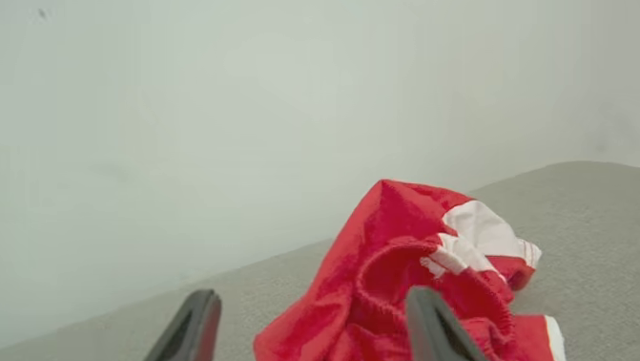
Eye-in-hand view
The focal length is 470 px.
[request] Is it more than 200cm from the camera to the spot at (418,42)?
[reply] no
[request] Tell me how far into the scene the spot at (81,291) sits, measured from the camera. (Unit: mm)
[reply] 517mm
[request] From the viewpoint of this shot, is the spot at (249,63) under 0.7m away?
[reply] yes
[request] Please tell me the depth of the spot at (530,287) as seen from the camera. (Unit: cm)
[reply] 33.6cm
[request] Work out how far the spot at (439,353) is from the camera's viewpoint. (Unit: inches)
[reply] 3.2in
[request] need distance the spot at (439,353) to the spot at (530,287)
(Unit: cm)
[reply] 28.7cm
